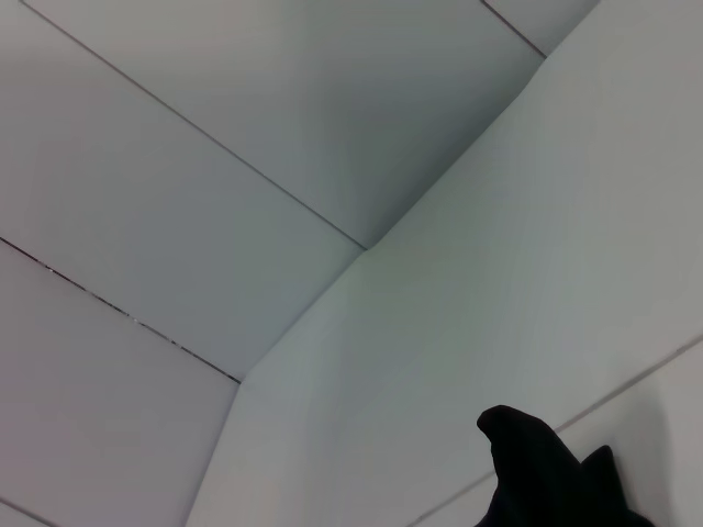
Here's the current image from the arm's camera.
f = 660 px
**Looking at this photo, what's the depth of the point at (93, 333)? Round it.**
1.13 m

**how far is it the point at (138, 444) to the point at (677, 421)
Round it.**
0.90 m

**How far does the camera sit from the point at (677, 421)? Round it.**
0.36 m

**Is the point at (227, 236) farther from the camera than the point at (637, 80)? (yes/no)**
Yes

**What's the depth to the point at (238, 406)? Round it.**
1.17 m

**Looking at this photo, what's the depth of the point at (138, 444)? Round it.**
1.06 m

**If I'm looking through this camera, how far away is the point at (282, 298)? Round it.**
1.15 m

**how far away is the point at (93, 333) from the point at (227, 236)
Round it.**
0.28 m

